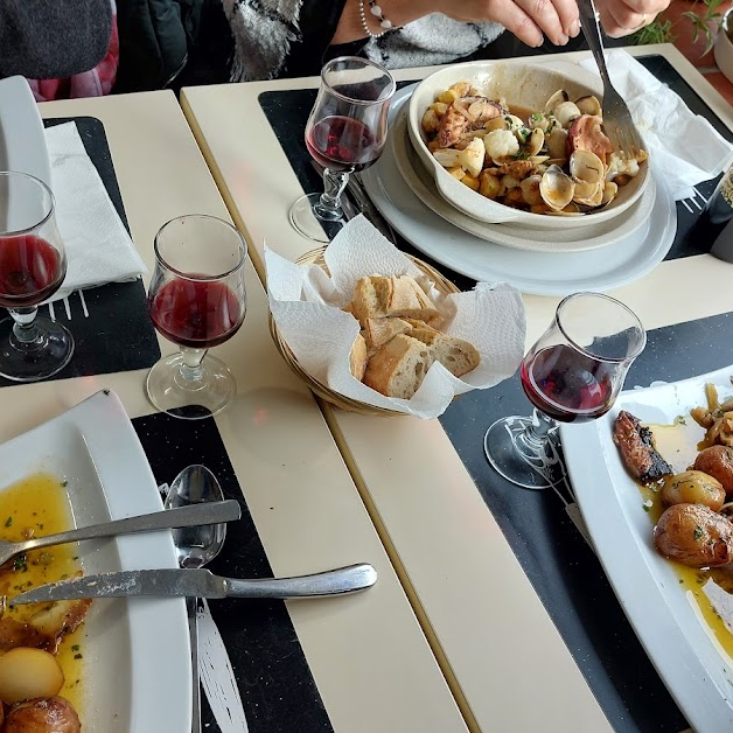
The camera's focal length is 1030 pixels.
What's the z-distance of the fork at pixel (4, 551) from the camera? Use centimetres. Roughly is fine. 59
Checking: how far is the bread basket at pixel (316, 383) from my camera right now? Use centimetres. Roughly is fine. 69
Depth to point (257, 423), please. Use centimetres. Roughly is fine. 71
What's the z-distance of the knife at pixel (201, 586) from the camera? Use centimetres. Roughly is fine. 59
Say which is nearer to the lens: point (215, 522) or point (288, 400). point (215, 522)
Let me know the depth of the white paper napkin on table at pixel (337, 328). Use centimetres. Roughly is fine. 66
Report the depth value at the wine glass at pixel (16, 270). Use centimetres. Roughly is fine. 66
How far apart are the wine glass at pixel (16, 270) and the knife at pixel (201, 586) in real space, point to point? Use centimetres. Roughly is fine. 24
